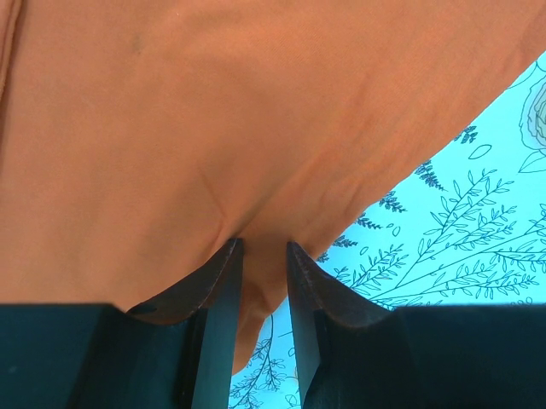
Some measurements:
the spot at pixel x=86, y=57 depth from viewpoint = 116 mm.
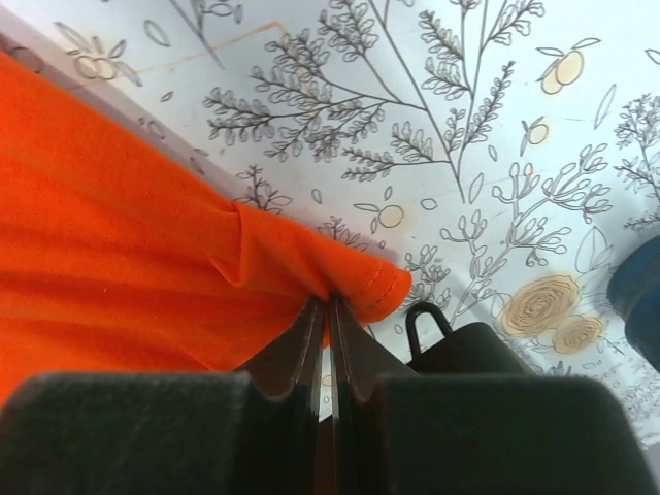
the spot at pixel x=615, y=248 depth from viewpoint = 172 mm.
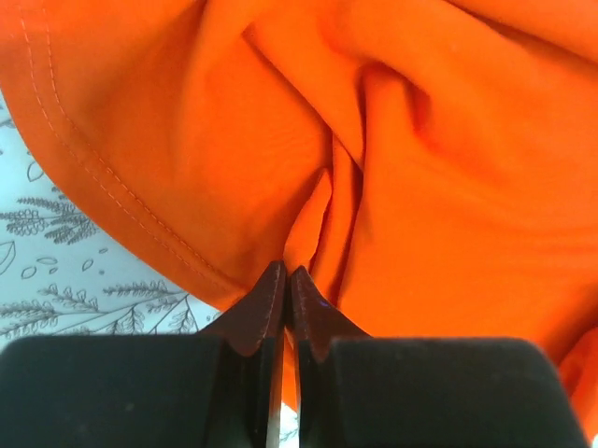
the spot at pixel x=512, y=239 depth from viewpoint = 185 mm.
